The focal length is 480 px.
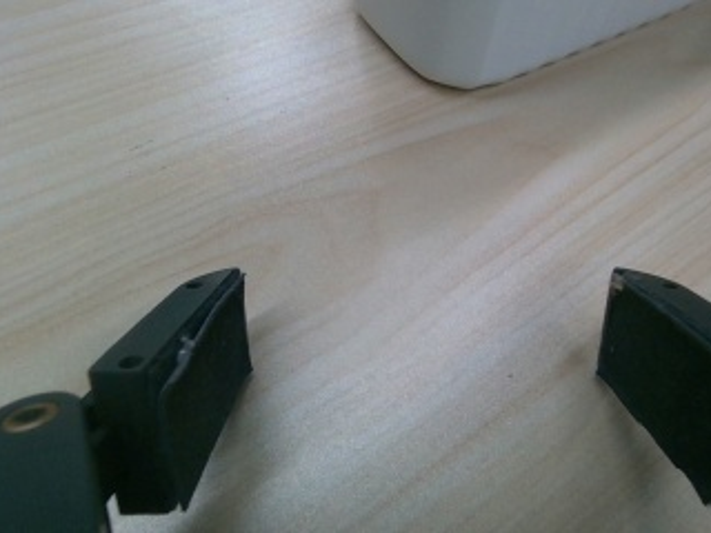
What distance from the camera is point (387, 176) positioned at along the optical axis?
131 mm

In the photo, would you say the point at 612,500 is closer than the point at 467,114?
Yes

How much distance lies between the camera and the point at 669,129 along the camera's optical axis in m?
0.14

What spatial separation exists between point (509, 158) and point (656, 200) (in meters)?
0.04

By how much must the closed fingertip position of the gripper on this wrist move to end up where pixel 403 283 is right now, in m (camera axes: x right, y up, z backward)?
(-0.004, 0.004, -0.002)

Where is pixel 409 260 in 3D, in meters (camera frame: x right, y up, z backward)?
(0.013, 0.001, -0.118)

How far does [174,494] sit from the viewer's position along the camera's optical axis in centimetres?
6.5

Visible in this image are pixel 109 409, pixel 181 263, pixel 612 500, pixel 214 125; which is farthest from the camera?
pixel 214 125

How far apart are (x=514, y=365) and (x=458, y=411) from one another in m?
0.02

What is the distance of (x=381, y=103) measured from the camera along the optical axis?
146mm

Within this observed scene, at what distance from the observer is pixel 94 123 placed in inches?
5.59

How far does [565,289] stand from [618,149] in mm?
52

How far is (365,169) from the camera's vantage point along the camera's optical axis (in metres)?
0.13

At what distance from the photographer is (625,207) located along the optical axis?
0.412 ft

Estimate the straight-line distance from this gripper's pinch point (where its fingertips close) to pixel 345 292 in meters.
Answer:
0.02

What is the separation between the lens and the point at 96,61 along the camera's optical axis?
0.16 meters

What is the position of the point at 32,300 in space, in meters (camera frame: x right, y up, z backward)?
(-0.074, -0.008, -0.114)

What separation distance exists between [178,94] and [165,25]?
3.6 cm

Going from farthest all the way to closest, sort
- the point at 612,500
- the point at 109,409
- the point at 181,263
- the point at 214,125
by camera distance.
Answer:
1. the point at 214,125
2. the point at 181,263
3. the point at 612,500
4. the point at 109,409

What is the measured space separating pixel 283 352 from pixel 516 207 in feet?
0.23

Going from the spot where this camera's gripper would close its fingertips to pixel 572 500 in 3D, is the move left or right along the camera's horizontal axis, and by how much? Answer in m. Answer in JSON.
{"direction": "right", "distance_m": 0.027}

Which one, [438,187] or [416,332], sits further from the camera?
[438,187]

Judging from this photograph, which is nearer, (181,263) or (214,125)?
(181,263)

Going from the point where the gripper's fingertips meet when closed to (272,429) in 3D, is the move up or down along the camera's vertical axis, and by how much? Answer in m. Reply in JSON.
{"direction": "down", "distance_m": 0.026}

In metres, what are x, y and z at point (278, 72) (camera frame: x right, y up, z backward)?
(-0.024, 0.061, -0.153)

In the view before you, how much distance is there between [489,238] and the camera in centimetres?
12.1
